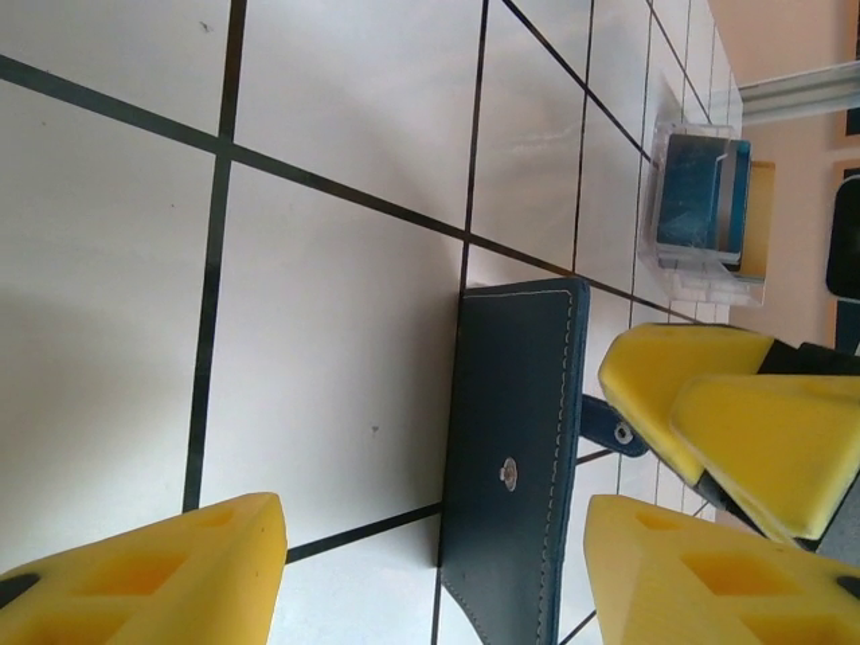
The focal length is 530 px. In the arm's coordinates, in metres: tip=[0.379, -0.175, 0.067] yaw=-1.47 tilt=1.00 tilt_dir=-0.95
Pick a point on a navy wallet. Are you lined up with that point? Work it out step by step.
Navy wallet: pixel (520, 341)
Where the gripper would land if lowered straight down: (242, 462)
Gap right in the image ≈ 0.067 m
Gap up in the image ≈ 0.027 m
Image right, in the arm's axes = (cos(yaw), sin(yaw)) = (cos(-1.47), sin(-1.47)) = (0.101, -0.995)
Image up, in the arm's axes = (-sin(yaw), cos(yaw)) = (0.995, 0.101)
Move = gap right · image right + gap up · image up = 0.067 · (0.101, -0.995) + 0.027 · (0.995, 0.101) = (0.034, -0.064) m
New position = tip + move = (0.379, -0.175) + (0.034, -0.064) = (0.413, -0.239) m
Distance to move = √(0.034² + (-0.064)²) = 0.072 m
Lined up (within 0.02 m)? 0.072 ≥ 0.02, so no
